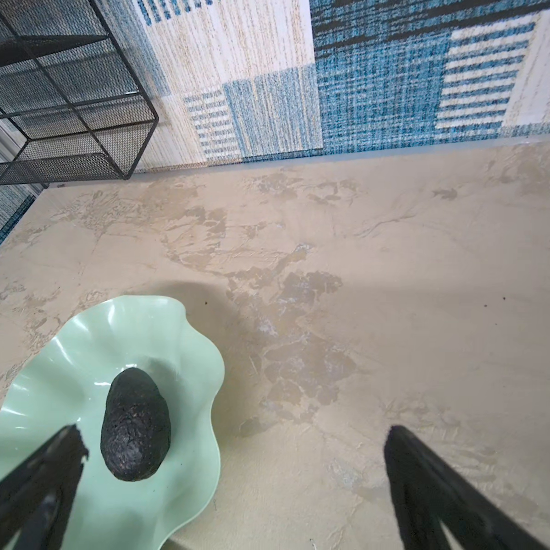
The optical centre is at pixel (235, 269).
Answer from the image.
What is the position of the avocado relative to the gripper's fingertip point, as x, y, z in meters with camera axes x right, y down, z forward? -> -0.078, 0.067, 0.156
